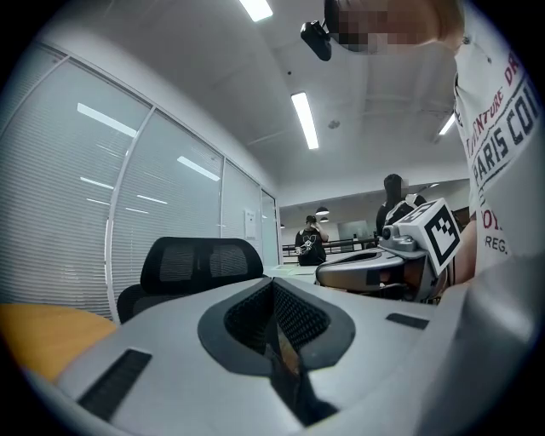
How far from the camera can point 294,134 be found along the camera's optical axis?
2.60 meters

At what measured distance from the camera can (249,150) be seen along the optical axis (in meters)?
2.42

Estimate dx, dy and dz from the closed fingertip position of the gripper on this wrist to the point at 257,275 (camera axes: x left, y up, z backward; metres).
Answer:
(0.058, -0.146, -0.299)

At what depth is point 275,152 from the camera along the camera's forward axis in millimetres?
3156

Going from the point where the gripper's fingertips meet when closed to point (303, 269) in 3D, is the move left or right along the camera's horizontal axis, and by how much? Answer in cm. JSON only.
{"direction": "right", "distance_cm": 37.8}

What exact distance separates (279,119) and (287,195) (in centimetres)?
189.8

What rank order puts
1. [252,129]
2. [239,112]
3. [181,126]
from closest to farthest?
[181,126]
[239,112]
[252,129]

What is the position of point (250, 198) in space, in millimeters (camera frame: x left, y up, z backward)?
(380, 311, -2225)

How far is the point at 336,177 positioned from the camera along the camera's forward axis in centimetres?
308.5

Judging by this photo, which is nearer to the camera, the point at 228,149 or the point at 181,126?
the point at 181,126

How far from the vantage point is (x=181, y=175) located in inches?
41.81

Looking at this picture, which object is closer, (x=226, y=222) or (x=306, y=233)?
(x=226, y=222)

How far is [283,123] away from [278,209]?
2.11 metres

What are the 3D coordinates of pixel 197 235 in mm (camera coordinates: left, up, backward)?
(742, -190, -1171)

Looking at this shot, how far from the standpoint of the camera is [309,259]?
2072mm

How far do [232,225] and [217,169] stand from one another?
2.534 feet

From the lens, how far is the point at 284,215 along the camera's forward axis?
16.281 ft

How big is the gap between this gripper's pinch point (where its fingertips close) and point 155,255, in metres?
0.34

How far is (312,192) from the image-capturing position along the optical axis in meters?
3.28

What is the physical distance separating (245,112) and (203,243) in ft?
8.65

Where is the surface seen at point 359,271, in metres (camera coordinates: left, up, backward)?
(-0.091, -0.057, -0.113)

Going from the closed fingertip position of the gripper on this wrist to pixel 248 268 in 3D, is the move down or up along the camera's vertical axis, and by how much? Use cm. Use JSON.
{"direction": "down", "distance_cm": 12.2}

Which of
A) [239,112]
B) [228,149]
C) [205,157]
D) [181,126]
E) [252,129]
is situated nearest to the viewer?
[181,126]

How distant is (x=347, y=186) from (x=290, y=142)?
5.900 ft

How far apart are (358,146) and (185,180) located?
4.01 metres

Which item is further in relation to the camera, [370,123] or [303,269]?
[370,123]

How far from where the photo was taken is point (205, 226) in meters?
1.27
